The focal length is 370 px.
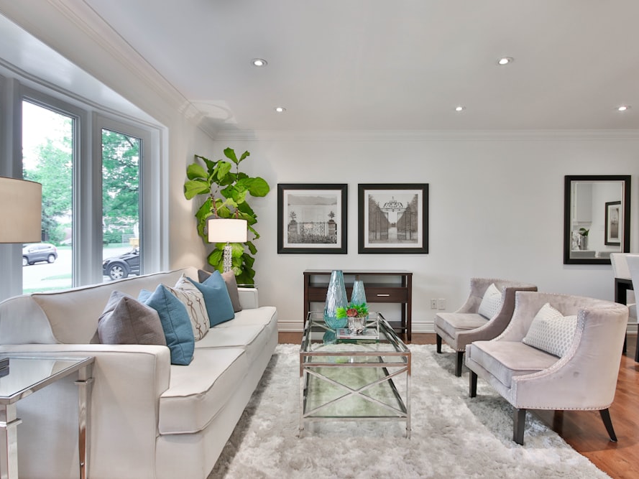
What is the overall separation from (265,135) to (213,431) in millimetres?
3657

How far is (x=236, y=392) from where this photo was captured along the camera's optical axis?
211 cm

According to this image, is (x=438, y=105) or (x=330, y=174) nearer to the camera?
(x=438, y=105)

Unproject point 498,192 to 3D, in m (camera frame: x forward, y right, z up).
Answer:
(4.56, 2.25, 0.60)

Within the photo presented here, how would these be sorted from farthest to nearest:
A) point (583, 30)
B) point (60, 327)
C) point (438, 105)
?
1. point (438, 105)
2. point (583, 30)
3. point (60, 327)

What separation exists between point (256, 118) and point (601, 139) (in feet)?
13.8

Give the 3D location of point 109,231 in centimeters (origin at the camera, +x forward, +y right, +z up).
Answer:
(311, -173, 7)

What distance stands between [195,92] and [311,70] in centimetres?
120

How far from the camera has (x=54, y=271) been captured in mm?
2577

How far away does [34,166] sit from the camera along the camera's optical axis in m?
2.41

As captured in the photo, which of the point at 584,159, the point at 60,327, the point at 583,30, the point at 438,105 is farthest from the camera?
the point at 584,159

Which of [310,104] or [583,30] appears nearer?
[583,30]

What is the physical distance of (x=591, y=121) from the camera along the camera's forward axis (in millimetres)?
4099

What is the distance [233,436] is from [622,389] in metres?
2.91

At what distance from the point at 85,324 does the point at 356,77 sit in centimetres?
255

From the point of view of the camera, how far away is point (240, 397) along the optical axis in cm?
217

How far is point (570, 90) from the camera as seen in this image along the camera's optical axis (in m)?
3.22

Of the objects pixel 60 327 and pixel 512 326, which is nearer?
pixel 60 327

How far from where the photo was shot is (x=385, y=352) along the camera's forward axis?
2195 mm

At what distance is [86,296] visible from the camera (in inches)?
81.0

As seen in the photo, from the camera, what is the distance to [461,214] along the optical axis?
15.0 ft

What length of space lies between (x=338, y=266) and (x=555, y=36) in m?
3.13

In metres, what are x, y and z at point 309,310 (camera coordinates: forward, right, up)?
(4.53, -0.12, -0.87)
